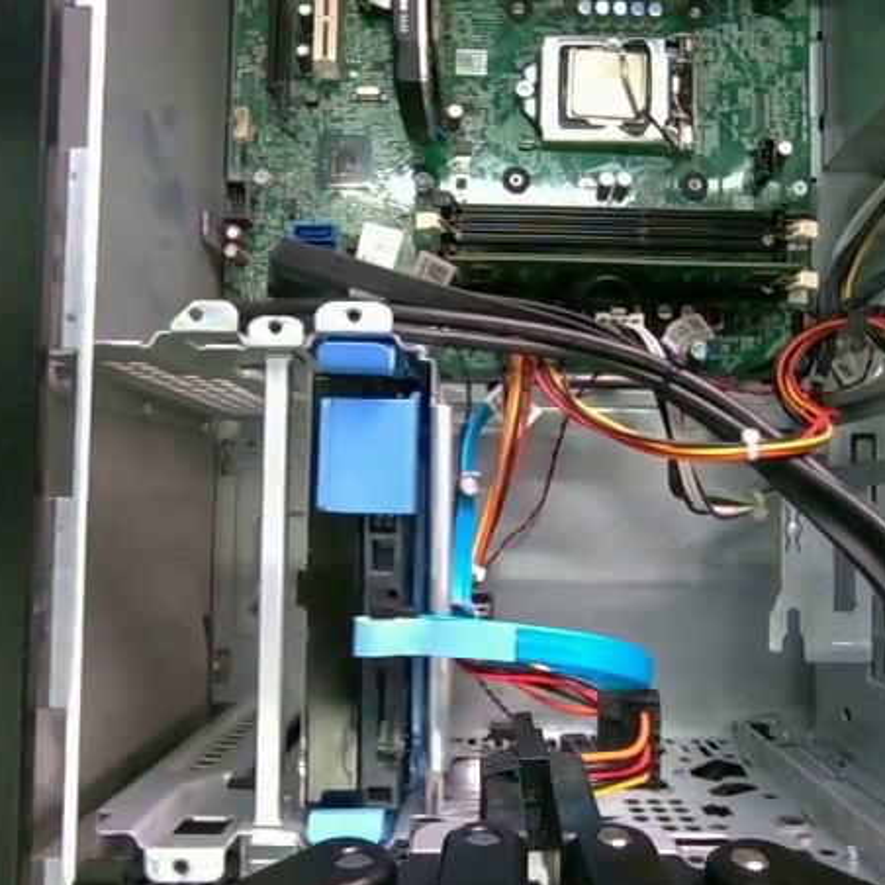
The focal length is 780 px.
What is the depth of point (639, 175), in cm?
32.5
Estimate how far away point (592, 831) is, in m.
0.114
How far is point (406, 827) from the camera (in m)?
0.178
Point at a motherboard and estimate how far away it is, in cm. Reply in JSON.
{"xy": [598, 157], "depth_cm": 32.6}
